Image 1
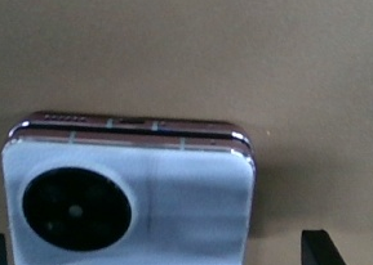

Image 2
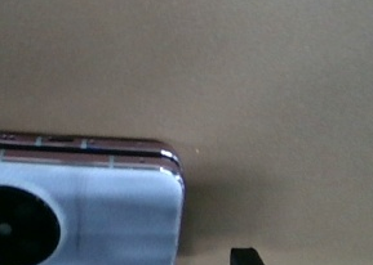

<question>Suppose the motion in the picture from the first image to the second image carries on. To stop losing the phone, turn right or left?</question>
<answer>left</answer>
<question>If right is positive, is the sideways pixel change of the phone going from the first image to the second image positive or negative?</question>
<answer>negative</answer>
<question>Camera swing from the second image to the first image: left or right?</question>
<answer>left</answer>
